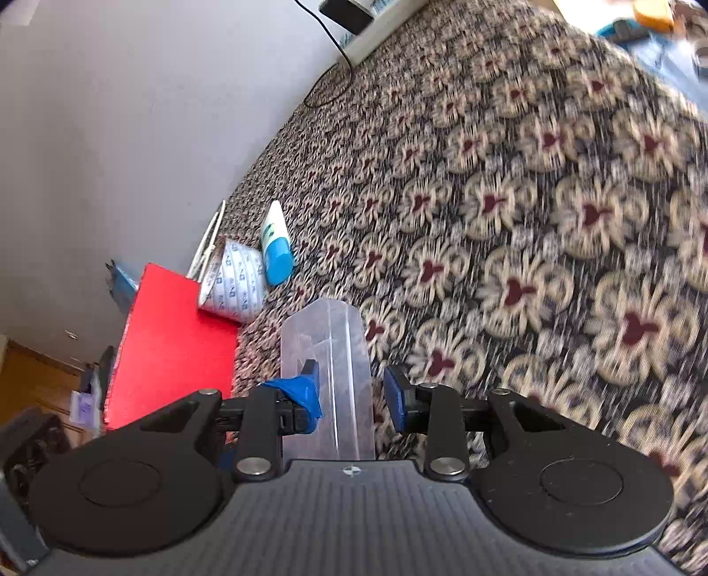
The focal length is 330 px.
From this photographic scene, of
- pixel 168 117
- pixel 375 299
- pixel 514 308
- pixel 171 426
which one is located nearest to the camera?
pixel 171 426

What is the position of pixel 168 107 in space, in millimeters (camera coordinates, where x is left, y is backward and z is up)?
(385, -529, 378)

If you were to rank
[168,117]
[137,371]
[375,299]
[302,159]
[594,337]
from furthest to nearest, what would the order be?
[168,117] → [302,159] → [137,371] → [375,299] → [594,337]

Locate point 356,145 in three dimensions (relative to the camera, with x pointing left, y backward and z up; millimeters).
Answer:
(-2, -296, 138)

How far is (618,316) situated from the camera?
8.9 cm

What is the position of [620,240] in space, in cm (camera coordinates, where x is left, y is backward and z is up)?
(-10.1, -9.4, 1.9)

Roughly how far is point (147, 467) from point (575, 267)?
0.147 meters

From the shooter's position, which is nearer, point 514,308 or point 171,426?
point 171,426

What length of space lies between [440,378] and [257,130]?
0.639 m

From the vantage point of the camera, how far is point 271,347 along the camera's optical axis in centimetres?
28.6

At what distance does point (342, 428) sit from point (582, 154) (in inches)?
6.41

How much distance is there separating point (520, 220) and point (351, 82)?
35.9 cm

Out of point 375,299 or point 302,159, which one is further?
point 302,159

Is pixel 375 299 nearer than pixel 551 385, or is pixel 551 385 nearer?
pixel 551 385

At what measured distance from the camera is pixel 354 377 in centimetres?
14.3

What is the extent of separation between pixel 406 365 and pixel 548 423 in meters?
0.097

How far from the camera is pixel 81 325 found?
1274 millimetres

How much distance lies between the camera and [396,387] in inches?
4.12

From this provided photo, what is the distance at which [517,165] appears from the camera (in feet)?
0.473

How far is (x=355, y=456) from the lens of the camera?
0.126m

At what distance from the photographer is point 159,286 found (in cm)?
32.1

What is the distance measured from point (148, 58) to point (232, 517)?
0.724 meters

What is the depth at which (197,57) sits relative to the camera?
0.451 metres
